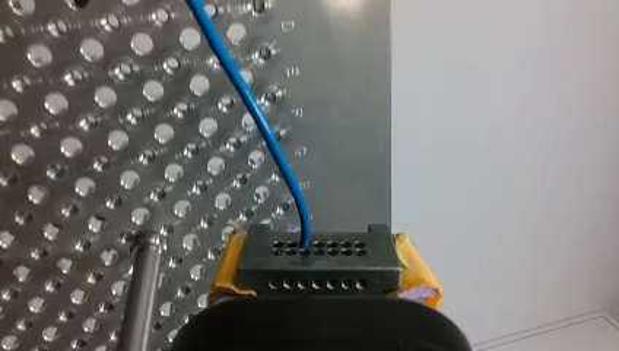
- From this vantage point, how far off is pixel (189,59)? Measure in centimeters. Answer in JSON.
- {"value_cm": 19.3}
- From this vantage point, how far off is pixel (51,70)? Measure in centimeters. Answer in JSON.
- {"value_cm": 18.3}
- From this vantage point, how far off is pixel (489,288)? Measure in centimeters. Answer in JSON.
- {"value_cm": 119.1}
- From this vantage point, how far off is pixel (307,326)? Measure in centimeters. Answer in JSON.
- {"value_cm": 7.6}
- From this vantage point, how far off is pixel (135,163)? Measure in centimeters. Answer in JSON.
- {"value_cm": 20.7}
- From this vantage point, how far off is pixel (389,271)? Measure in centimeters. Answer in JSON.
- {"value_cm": 11.1}
